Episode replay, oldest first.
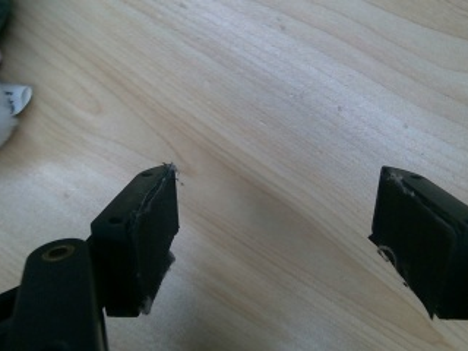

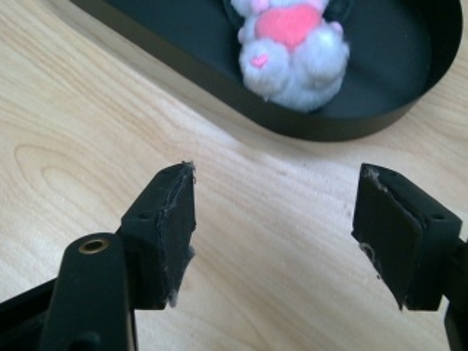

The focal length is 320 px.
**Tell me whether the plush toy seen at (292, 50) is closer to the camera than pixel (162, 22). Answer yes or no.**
yes

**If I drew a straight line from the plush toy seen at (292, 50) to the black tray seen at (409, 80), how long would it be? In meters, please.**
0.093 m

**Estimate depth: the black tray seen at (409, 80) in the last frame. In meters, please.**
0.190 m

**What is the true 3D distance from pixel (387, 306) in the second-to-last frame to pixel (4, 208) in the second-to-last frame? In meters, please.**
0.178 m

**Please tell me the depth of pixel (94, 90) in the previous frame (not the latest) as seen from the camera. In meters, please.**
0.145 m

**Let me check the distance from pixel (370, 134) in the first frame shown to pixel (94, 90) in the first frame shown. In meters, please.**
0.128 m

